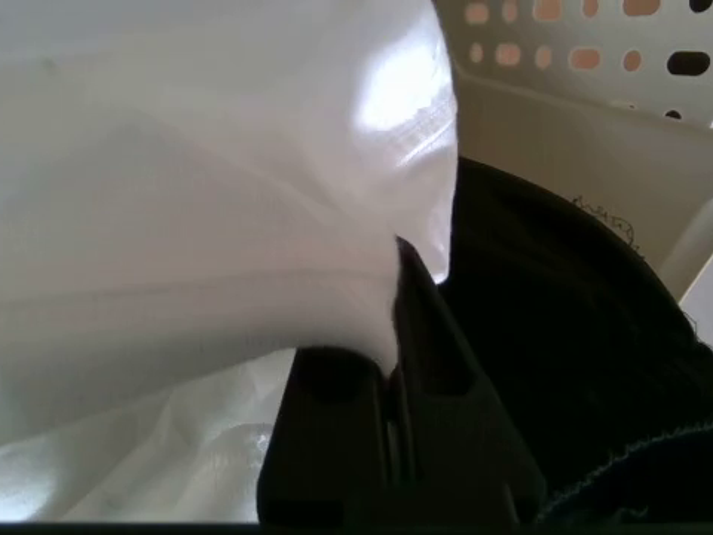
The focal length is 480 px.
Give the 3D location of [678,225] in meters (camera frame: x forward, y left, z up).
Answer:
(0.306, -0.198, 0.026)

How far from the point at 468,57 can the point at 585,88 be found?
4.39 inches

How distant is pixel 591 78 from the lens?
350 millimetres

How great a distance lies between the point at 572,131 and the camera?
14.34 inches

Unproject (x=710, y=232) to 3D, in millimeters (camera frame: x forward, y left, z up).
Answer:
(291, -207, 20)

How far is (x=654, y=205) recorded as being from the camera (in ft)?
1.04

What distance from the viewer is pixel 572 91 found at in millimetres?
365

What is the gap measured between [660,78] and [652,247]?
10.9cm

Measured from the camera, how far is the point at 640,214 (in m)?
0.32

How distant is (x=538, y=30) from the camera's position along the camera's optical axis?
0.37 metres

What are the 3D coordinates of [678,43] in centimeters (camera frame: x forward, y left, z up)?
(30.6, -19.8, 13.8)

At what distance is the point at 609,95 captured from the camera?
344mm

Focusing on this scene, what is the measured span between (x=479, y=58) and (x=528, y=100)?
62 millimetres

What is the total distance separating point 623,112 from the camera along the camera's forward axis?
1.111ft

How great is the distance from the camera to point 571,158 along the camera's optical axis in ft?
1.19
